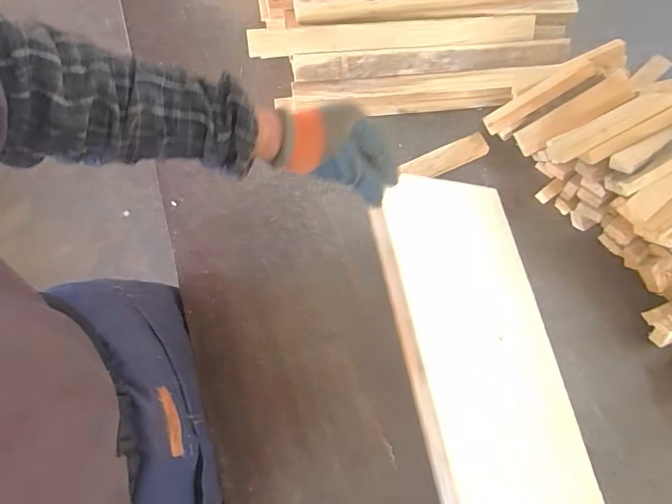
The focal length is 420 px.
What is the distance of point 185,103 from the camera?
37.6 centimetres

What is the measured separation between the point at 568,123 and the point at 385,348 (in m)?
0.418

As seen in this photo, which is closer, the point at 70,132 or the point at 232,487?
the point at 70,132

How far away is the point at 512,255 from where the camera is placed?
56.1 centimetres

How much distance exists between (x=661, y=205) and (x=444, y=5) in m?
0.415

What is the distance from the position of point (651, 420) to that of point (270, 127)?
607 mm

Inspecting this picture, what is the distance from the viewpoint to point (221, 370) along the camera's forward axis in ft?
1.854

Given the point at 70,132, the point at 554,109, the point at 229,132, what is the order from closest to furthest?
1. the point at 70,132
2. the point at 229,132
3. the point at 554,109

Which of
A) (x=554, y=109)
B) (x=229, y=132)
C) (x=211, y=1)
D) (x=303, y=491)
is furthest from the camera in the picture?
(x=211, y=1)

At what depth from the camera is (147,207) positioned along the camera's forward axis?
148.4cm

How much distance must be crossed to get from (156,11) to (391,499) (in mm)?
881

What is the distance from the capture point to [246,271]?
23.81 inches

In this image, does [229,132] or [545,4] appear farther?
[545,4]

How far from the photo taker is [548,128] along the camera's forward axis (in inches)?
24.10

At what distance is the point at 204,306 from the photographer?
0.594 metres

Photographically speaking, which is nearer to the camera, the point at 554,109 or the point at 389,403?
the point at 389,403

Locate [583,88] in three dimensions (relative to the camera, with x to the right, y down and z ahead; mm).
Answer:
(353, -233, 598)

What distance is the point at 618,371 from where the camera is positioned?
0.569 meters

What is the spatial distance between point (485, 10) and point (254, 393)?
0.663m

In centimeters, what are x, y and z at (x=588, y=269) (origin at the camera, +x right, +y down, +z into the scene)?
(36.9, 2.5, 61.3)

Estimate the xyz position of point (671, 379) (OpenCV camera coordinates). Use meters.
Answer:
(0.450, 0.171, 0.562)

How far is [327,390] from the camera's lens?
560 millimetres

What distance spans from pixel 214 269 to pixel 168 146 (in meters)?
0.244
